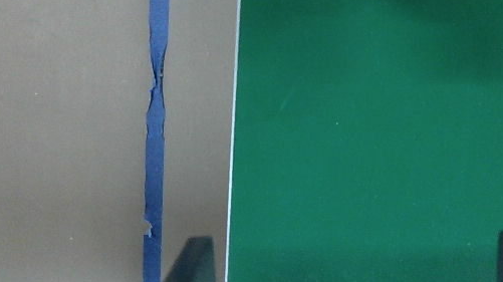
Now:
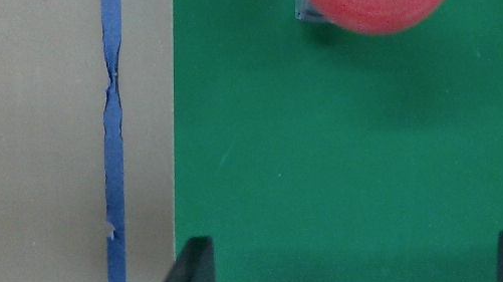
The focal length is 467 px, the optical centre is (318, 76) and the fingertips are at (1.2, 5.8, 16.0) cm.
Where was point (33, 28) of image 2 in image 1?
[81, 27]
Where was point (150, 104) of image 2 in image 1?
[192, 106]
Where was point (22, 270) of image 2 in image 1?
[58, 265]
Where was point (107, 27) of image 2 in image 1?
[155, 29]
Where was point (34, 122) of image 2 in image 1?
[77, 120]
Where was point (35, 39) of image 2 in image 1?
[82, 38]
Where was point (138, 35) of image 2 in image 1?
[184, 38]
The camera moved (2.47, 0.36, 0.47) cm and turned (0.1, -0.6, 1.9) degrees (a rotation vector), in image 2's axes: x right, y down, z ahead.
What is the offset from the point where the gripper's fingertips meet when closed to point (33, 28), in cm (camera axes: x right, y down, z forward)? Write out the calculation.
Same point in image 1: (81, 27)
Lens distortion: small
Corrected for the turn = (81, 27) rotated by (-0.1, 0.6, -1.9) degrees = (86, 36)
Shift in x = 86 − 33 = 53 px
Pixels from centre = 86 − 318 = -232 px
Depth = (focal length × move right − pixels from centre × move ahead) ÷ shift = (467 × 2.47 − (-232) × 0.47) ÷ 53 = (1153.49 − (-109.04)) ÷ 53 = 1262.53 ÷ 53 = 23.8 cm
Right of the camera = (x − centre x) × depth ÷ focal length = (33 − 318) × 23.8 ÷ 467 = -14.5 cm
Down from the camera = (y − centre y) × depth ÷ focal length = (28 − 76) × 23.8 ÷ 467 = -2.4 cm
Offset = (right, down, depth) − fingertips = (-14.5, -2.4, 23.8) − (1.2, 5.8, 16.0) = (-15.7, -8.2, 7.8) cm
Between the fingers? no
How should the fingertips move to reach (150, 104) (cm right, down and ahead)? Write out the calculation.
Same point in image 1: (192, 106)
Lens distortion: small
Corrected for the turn = (192, 106) rotated by (-0.1, 0.6, -1.9) degrees = (198, 111)
Shift in x = 198 − 150 = 48 px
Pixels from centre = 198 − 318 = -120 px
Depth = (focal length × move right − pixels from centre × move ahead) ÷ shift = (467 × 2.47 − (-120) × 0.47) ÷ 48 = (1153.49 − (-56.4)) ÷ 48 = 1209.89 ÷ 48 = 25.2 cm
Right of the camera = (x − centre x) × depth ÷ focal length = (150 − 318) × 25.2 ÷ 467 = -9.1 cm
Down from the camera = (y − centre y) × depth ÷ focal length = (104 − 76) × 25.2 ÷ 467 = 1.5 cm
Offset = (right, down, depth) − fingertips = (-9.1, 1.5, 25.2) − (1.2, 5.8, 16.0) = (-10.3, -4.3, 9.2) cm
Between the fingers? no
